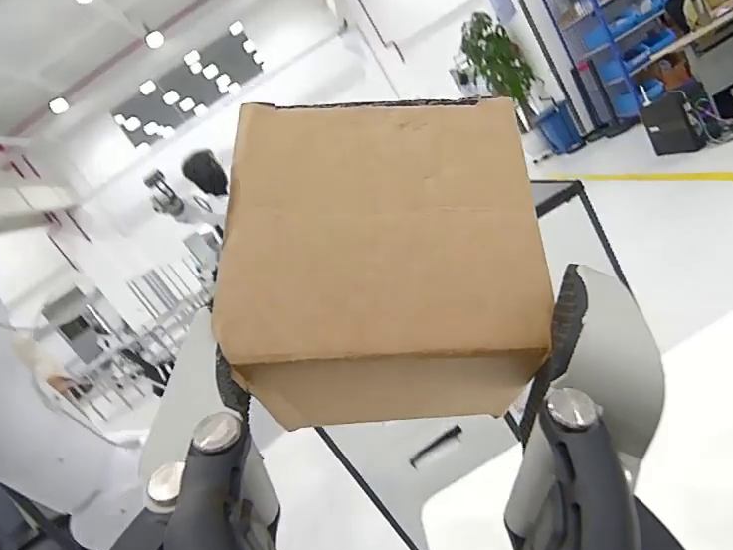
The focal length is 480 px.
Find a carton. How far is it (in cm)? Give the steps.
Pixel: (380, 247)
Opposite edges: (219, 268), (546, 260)
Size in the image = √((546 − 219)² + (268 − 260)²) = 327 px
Real size ≈ 7.9 cm
Distance = focal length × real size ÷ size in the image = 480 × 7.9 ÷ 327 = 11.6 cm
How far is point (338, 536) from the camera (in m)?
2.012
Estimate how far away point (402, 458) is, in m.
1.105
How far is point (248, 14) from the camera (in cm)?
610.0
